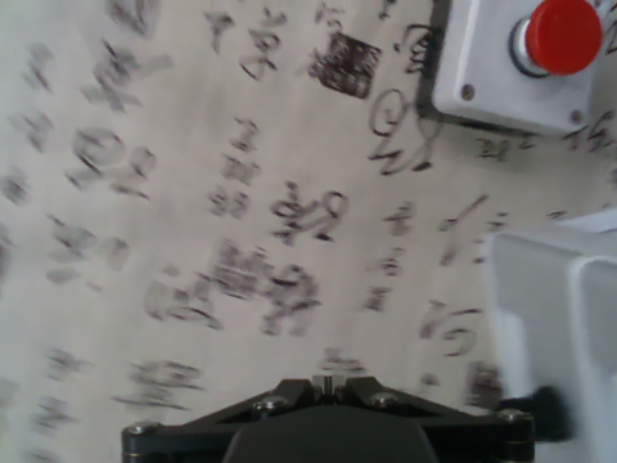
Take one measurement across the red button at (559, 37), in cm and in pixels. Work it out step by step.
True size ≈ 3.2 cm
Endpoints: (526, 37), (602, 37)
Size in the image = 602 − 526 = 76 px
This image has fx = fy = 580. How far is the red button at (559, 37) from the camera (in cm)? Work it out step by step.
Distance from the camera = focal length × true size / size in the image = 580 × 3.2 / 76 = 24.4 cm
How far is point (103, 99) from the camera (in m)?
0.292
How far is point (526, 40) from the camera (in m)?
0.247
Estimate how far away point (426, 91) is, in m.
0.321
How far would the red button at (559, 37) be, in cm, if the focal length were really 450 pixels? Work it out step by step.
Distance from the camera = focal length × true size / size in the image = 450 × 3.2 / 76 = 18.9 cm
